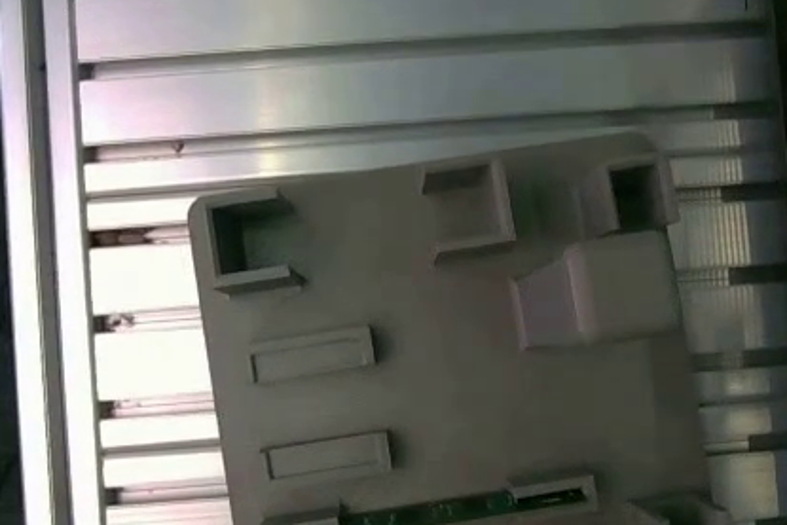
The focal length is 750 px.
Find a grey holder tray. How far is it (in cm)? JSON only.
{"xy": [452, 372], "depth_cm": 34.0}
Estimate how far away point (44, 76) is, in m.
0.354
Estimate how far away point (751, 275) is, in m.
0.353
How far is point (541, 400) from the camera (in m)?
0.341
